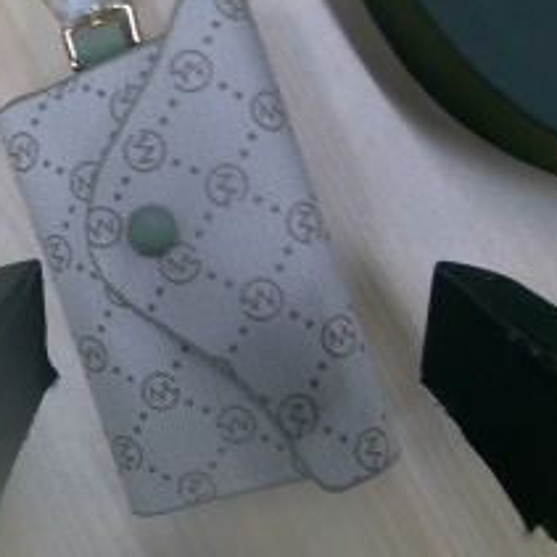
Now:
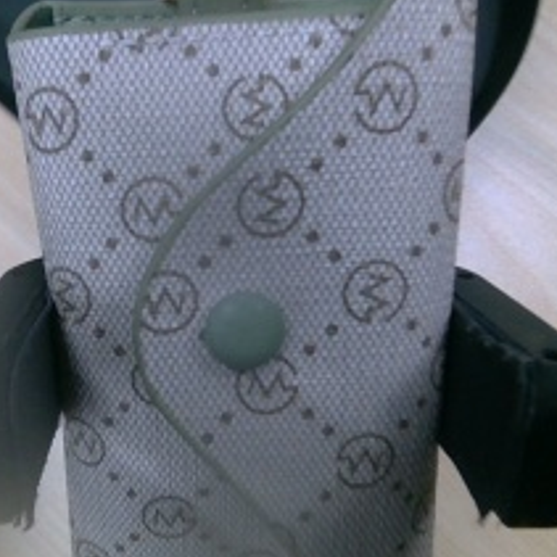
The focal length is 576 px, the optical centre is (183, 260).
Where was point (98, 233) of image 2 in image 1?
moved
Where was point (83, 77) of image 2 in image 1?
moved
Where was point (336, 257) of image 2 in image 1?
moved
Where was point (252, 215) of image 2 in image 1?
moved
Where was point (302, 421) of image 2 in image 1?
moved
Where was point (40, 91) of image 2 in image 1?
moved
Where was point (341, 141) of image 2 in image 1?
moved
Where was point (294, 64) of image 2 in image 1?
moved
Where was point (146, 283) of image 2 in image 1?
moved
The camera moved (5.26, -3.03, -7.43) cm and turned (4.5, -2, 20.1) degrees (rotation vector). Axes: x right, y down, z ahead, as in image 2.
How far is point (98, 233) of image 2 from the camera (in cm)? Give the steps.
Match in image 1: it moved, so can't triangulate
Depth by eye ≈ 7.5 cm
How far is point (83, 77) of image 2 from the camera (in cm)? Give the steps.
Match in image 1: it moved, so can't triangulate
Depth by eye ≈ 6.9 cm
